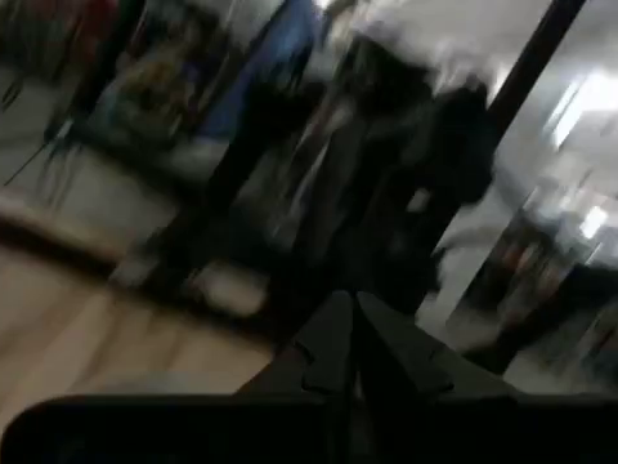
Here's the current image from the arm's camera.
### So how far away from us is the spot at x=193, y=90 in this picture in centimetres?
101.2 centimetres

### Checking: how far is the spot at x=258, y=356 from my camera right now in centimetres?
70.3 centimetres

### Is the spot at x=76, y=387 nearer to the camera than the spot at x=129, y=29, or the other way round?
the spot at x=76, y=387

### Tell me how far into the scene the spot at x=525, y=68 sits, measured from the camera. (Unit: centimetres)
67.4 centimetres

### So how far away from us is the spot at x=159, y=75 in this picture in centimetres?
102.0 centimetres

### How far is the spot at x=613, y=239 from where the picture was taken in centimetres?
374.3 centimetres

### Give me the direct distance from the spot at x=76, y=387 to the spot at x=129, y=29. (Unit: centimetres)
84.9 centimetres

